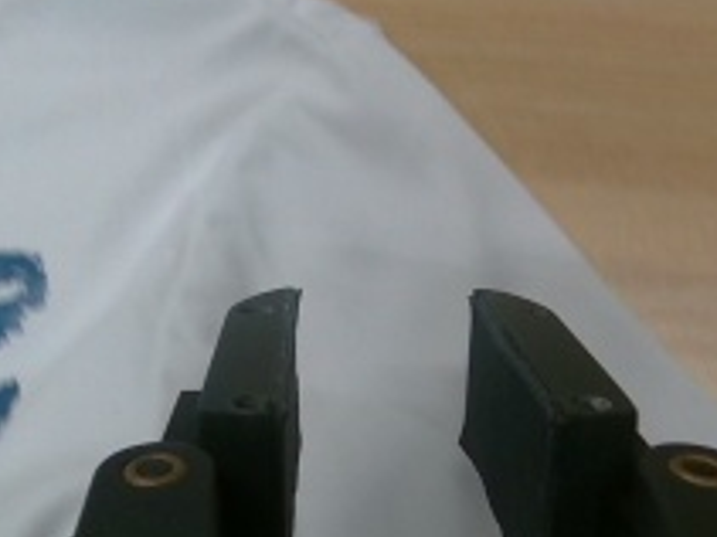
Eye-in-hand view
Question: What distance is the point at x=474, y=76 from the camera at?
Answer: The estimated depth of the point at x=474, y=76 from the camera is 15.4 cm.

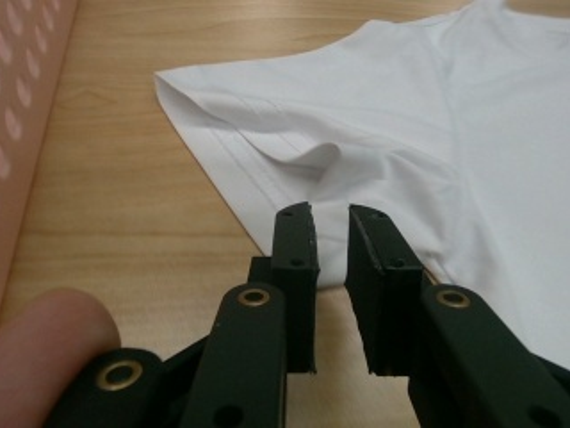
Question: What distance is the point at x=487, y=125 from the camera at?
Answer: The estimated depth of the point at x=487, y=125 from the camera is 17.6 cm.

